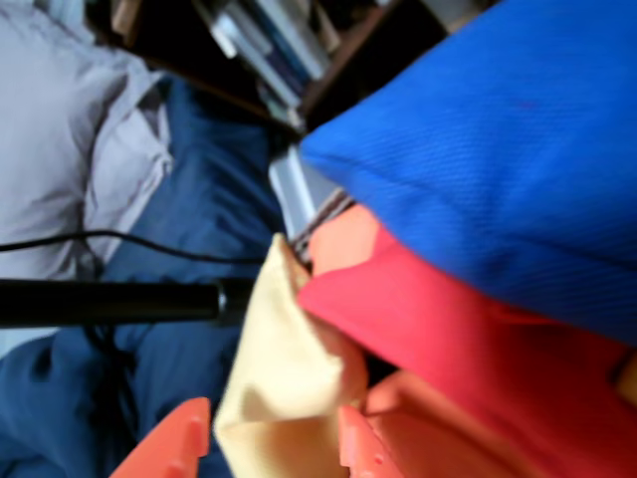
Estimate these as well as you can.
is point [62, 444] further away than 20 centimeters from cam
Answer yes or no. yes
